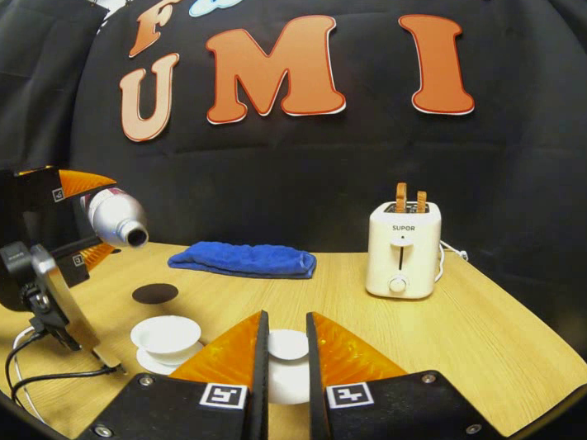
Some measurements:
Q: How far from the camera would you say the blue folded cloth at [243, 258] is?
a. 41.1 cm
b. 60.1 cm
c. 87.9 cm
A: b
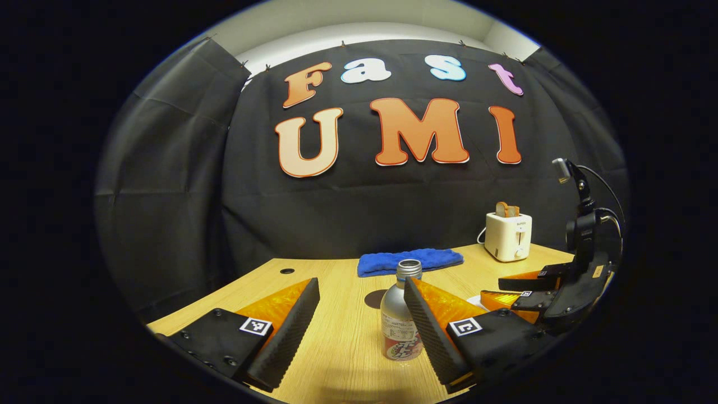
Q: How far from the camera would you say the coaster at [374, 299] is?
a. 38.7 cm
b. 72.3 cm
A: a
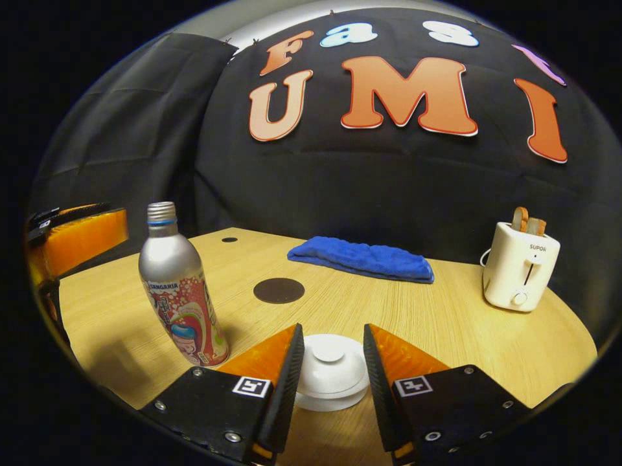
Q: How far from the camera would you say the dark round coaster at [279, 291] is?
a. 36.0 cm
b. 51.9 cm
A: a
